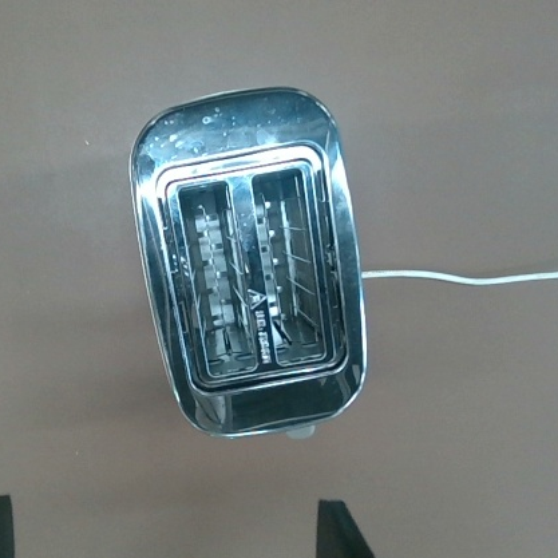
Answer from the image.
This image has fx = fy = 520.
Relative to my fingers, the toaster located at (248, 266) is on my right.
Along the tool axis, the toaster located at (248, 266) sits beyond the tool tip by 22 centimetres.
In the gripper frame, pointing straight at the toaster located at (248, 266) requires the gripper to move up.
